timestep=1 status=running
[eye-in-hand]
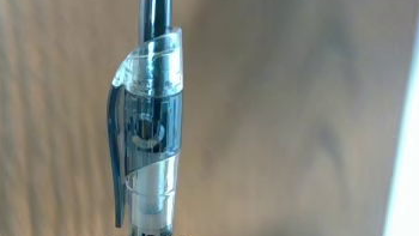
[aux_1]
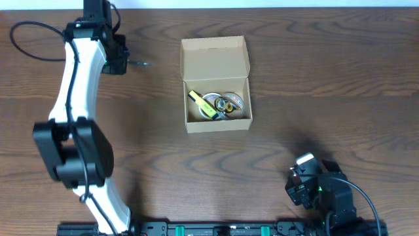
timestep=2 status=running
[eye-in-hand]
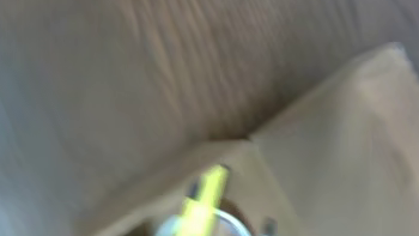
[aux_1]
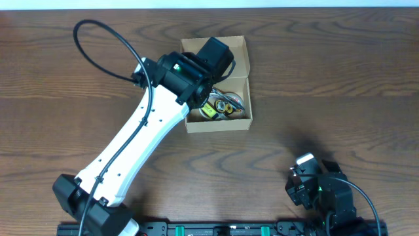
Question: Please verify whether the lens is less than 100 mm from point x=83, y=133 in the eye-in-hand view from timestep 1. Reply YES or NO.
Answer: NO.

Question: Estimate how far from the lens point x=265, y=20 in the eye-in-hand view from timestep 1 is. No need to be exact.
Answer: ~273 mm.

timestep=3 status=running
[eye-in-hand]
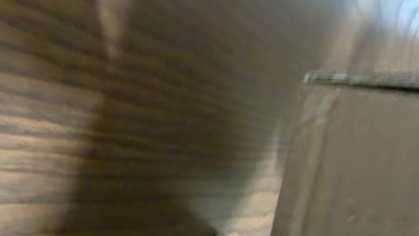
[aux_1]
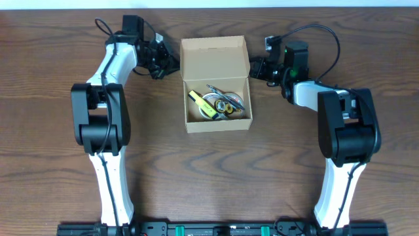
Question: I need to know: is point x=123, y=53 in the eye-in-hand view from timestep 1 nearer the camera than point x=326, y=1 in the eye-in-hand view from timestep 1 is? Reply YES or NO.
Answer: YES.

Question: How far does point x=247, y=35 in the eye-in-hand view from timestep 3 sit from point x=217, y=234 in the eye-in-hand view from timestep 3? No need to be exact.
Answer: ~163 mm.

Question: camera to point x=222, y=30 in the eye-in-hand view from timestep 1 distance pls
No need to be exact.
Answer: ~259 mm.

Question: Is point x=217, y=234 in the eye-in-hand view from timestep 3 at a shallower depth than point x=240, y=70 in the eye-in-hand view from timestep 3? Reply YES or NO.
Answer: NO.

